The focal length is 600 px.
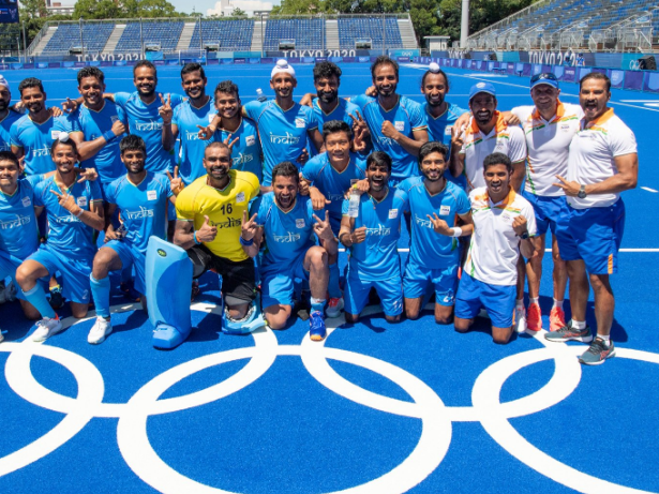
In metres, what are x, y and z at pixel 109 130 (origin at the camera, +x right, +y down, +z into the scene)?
(-2.58, -1.37, 6.94)

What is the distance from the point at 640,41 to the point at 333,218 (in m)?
38.8

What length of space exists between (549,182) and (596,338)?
1452mm

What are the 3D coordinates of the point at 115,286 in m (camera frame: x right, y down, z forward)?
(-2.45, 0.45, 6.77)

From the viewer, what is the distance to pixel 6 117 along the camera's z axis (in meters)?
6.73

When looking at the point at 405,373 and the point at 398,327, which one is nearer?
the point at 405,373

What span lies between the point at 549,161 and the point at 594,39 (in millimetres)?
42692

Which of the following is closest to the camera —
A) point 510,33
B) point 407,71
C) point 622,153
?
point 622,153

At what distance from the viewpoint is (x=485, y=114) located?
575cm

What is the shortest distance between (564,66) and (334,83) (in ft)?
107

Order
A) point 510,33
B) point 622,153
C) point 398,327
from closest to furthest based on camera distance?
point 622,153 → point 398,327 → point 510,33

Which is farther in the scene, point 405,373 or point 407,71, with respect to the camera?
point 407,71

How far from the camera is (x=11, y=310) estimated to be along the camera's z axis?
6098mm

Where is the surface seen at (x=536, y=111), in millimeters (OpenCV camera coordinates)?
(1900, -1245, 5714)

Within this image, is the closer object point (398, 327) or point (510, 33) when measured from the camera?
point (398, 327)

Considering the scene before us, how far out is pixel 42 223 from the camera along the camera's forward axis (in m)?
6.26

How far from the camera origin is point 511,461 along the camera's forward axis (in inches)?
156

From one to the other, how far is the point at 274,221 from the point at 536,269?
2.50 metres

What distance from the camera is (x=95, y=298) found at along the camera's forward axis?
18.1 feet

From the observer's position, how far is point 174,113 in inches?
269

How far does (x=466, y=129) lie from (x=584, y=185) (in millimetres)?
1298

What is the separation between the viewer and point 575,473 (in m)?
3.87

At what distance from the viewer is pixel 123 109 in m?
6.96
